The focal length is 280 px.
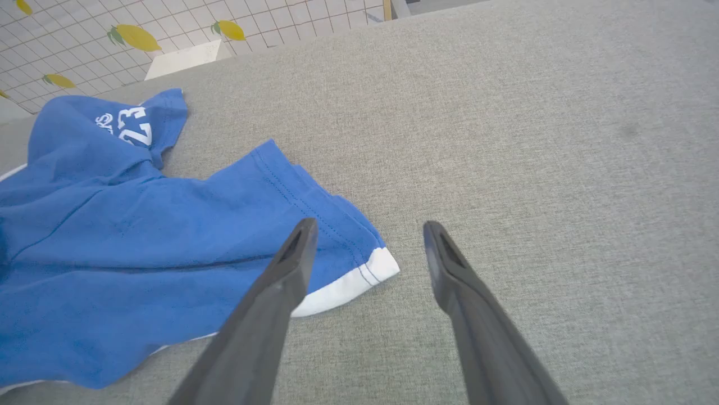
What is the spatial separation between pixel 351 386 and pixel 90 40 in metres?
1.062

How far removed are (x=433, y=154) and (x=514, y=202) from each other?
0.203 ft

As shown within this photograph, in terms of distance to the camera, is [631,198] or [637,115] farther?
[637,115]

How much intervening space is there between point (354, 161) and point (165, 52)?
2.868 feet

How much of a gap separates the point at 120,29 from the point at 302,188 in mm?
899

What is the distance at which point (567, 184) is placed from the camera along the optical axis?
0.176 metres

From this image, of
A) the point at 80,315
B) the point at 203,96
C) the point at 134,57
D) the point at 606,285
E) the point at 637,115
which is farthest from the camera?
the point at 134,57

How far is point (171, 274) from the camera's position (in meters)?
0.170

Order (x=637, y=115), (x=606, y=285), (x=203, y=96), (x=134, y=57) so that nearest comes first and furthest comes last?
1. (x=606, y=285)
2. (x=637, y=115)
3. (x=203, y=96)
4. (x=134, y=57)

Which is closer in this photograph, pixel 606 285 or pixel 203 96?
pixel 606 285

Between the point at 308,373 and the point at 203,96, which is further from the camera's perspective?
the point at 203,96

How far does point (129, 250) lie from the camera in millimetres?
181

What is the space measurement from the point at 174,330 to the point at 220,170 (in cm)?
11.2

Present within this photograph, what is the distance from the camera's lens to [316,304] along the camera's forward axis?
0.528ft

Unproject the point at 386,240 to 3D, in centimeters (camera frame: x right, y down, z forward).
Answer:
(1.8, 2.5, 17.6)

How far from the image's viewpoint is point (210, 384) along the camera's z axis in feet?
0.173

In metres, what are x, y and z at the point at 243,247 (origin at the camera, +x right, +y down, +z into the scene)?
(-0.071, 0.028, 0.171)

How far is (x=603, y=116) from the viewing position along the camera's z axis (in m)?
0.195

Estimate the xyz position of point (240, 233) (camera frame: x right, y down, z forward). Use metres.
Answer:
(-0.076, 0.020, 0.177)

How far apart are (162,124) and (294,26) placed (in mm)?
625

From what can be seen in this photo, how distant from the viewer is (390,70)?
0.834 ft

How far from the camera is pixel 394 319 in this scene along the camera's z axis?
0.513 ft

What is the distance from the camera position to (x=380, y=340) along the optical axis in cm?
15.3
